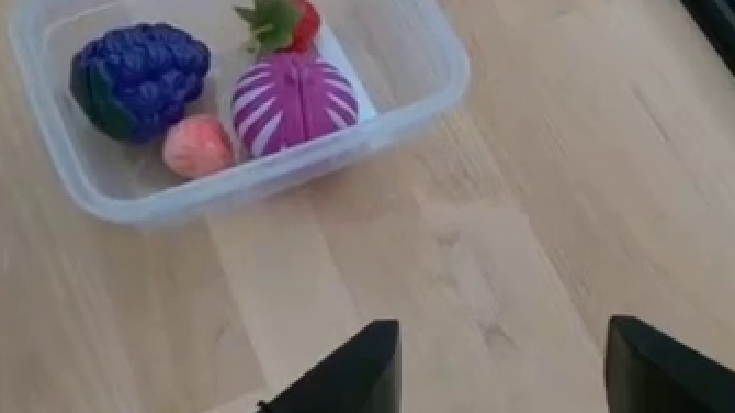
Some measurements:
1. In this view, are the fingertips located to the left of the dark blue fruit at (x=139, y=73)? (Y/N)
N
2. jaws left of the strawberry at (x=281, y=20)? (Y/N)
N
